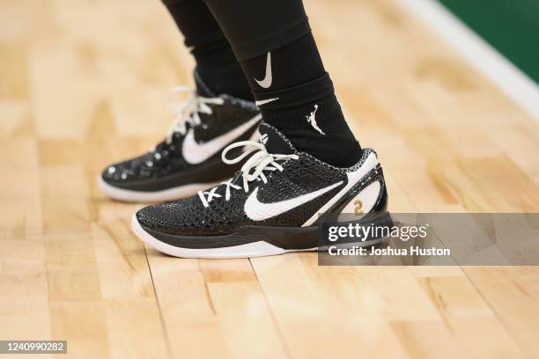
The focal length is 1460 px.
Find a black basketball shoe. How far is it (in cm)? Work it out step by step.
Pixel: (267, 205)
Endpoints: (136, 233), (383, 179)
Span in the image = √((383 − 136)² + (233 − 179)²) = 253 px
Real span ≈ 28.9 cm
Depth = focal length × real span / span in the image = 1460 × 28.9 / 253 = 166.8 cm
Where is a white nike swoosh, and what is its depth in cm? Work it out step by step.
Pixel: (280, 206)
Endpoints: (245, 212), (342, 183)
Span in the image = √((342 − 245)² + (212 − 183)²) = 101 px
Real span ≈ 11.5 cm
Depth = focal length × real span / span in the image = 1460 × 11.5 / 101 = 166.2 cm
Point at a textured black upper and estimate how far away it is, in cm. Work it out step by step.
Pixel: (267, 193)
Endpoints: (143, 226), (369, 152)
Span in the image = √((369 − 143)² + (226 − 152)²) = 238 px
Real span ≈ 27.1 cm
Depth = focal length × real span / span in the image = 1460 × 27.1 / 238 = 166.2 cm
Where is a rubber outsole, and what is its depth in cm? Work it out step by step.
Pixel: (225, 250)
Endpoints: (136, 236), (378, 243)
Span in the image = √((378 − 136)² + (243 − 236)²) = 242 px
Real span ≈ 27.8 cm
Depth = focal length × real span / span in the image = 1460 × 27.8 / 242 = 167.7 cm
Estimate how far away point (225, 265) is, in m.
1.67
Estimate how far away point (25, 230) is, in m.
1.77
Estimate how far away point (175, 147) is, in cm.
187.7
